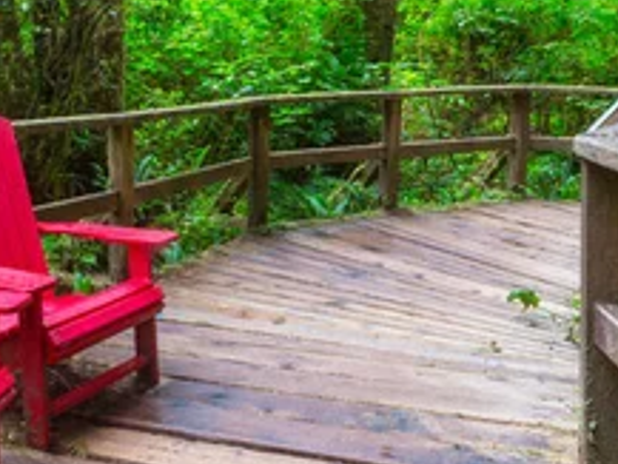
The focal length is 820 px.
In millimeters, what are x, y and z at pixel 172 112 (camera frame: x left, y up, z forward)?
(672, 589, 3995)

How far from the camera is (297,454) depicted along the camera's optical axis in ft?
7.76

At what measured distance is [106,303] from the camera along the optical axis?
8.21 ft

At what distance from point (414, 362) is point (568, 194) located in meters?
4.85

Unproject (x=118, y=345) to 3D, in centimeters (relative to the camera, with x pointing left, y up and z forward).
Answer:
(72, -43, 308)

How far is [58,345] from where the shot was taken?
2226 mm

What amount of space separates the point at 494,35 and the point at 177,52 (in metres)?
3.39

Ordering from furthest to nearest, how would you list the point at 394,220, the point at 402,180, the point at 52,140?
1. the point at 402,180
2. the point at 394,220
3. the point at 52,140

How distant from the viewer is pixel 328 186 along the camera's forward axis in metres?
6.75

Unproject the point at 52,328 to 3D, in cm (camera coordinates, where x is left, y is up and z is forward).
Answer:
(71, -27, 224)

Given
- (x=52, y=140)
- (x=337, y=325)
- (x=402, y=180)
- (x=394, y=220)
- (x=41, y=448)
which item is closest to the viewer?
(x=41, y=448)

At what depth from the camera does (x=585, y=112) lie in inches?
332

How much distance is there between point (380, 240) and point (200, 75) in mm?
1879

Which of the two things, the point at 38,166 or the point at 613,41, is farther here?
the point at 613,41

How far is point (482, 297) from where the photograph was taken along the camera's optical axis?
4.25m

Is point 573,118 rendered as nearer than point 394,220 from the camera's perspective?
No

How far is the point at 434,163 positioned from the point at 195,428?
5.90 meters

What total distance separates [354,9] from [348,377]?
452 centimetres

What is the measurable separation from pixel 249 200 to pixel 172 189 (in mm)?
895

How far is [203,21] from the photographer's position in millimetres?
6284

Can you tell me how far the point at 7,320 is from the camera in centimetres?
217

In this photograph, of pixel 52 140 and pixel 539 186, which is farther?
pixel 539 186

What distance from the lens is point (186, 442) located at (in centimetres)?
237
